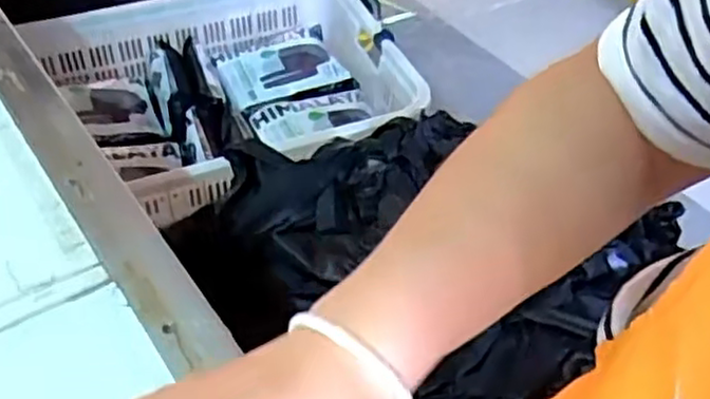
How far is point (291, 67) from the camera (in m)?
1.703
